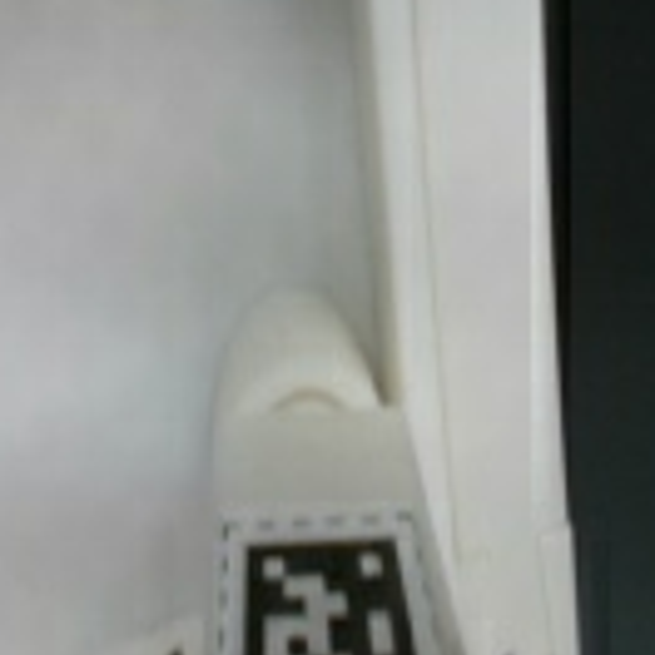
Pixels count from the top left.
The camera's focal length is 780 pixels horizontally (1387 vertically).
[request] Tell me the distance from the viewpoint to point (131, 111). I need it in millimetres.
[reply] I'd estimate 147 millimetres.
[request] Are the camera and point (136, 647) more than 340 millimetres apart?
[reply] nope
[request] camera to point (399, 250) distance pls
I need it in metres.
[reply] Its depth is about 0.131 metres.
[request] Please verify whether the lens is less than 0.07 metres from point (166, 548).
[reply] nope
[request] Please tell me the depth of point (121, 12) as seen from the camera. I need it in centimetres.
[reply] Depth: 14.4 centimetres.
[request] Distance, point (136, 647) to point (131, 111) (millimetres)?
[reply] Looks like 63 millimetres.
